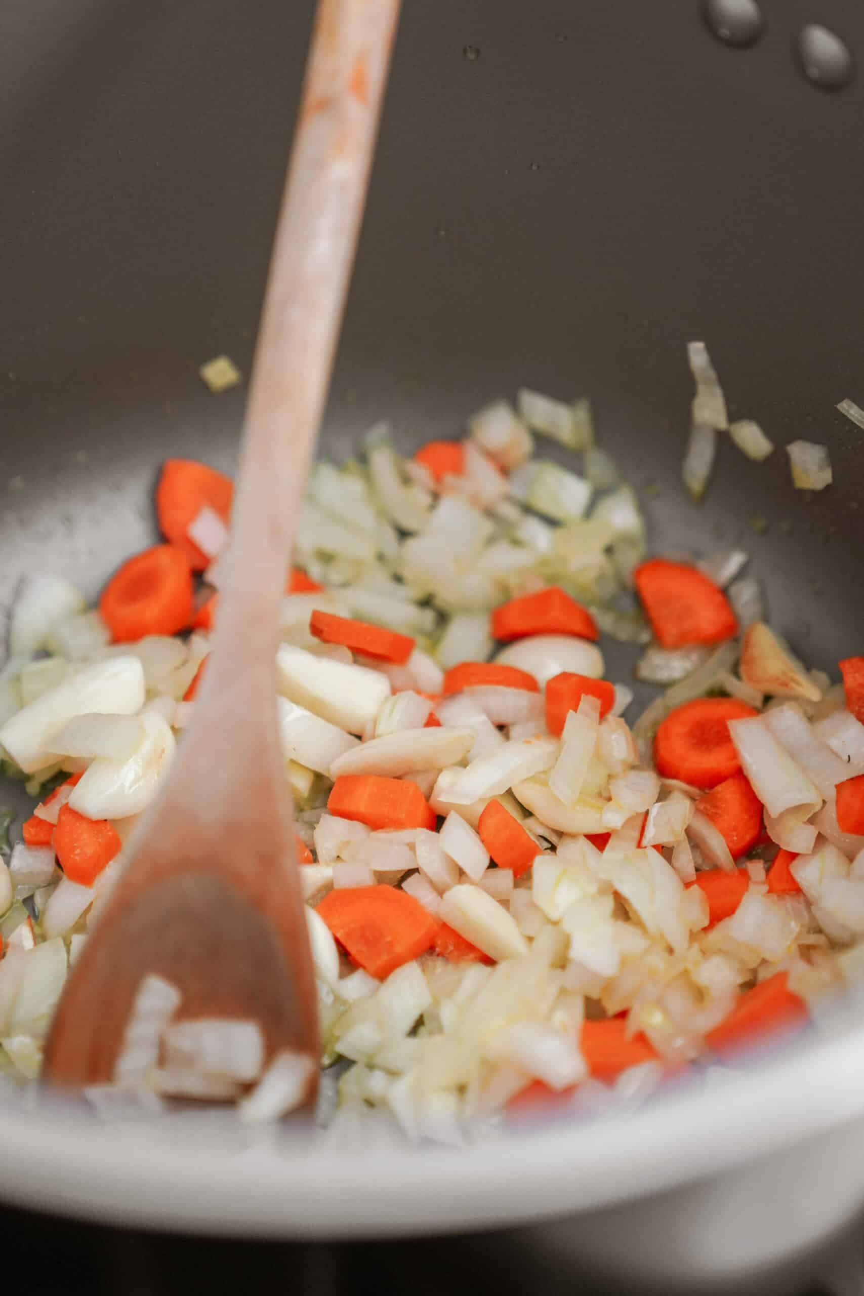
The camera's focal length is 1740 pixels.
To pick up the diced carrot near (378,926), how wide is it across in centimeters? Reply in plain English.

1.8 cm

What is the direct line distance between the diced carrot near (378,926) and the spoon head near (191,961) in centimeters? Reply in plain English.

Approximately 5.7 cm.

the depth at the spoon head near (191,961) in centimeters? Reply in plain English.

About 32.4 cm from the camera.

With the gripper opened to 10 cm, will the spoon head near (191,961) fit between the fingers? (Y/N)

Y

